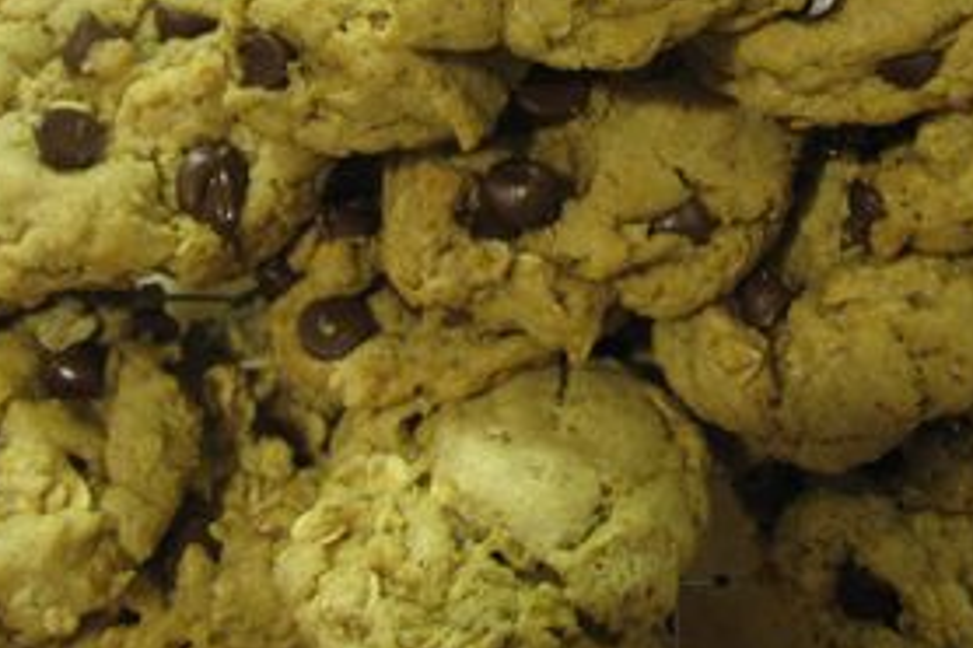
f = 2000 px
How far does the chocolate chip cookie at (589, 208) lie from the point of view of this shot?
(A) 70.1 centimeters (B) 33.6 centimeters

(B) 33.6 centimeters

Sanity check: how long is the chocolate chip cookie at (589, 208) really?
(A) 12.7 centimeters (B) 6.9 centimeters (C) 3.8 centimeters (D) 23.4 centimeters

(B) 6.9 centimeters

